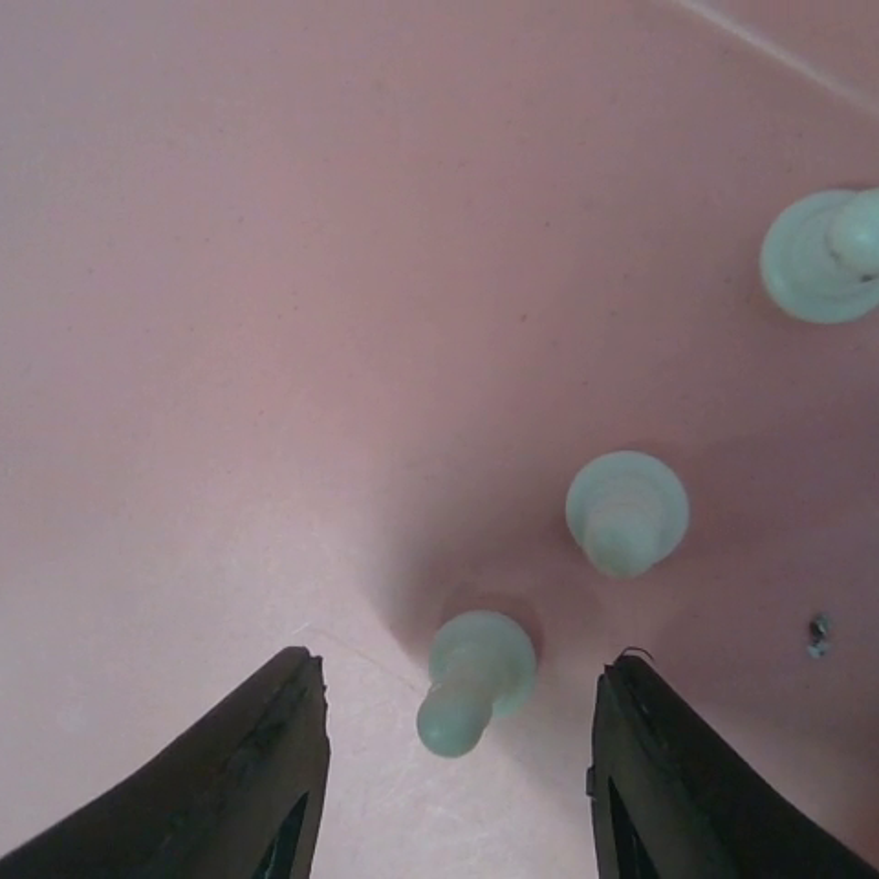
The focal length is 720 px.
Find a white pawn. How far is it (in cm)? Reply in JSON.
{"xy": [857, 229], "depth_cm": 6.9}
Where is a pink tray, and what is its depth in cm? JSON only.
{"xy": [271, 301], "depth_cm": 11.0}
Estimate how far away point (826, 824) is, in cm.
9.6
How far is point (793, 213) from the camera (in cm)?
8.9
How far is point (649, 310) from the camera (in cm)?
9.6
